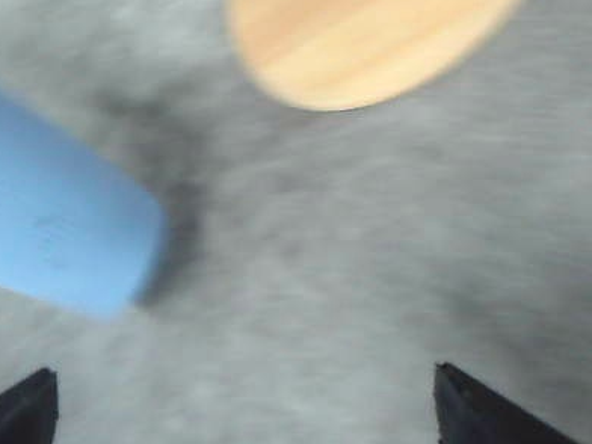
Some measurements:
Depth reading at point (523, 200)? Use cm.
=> Around 22.8 centimetres.
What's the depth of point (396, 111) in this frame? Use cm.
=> Around 26.7 centimetres.
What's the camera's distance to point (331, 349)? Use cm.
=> Around 24.9 centimetres.
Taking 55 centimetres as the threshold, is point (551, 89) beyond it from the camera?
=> Nope.
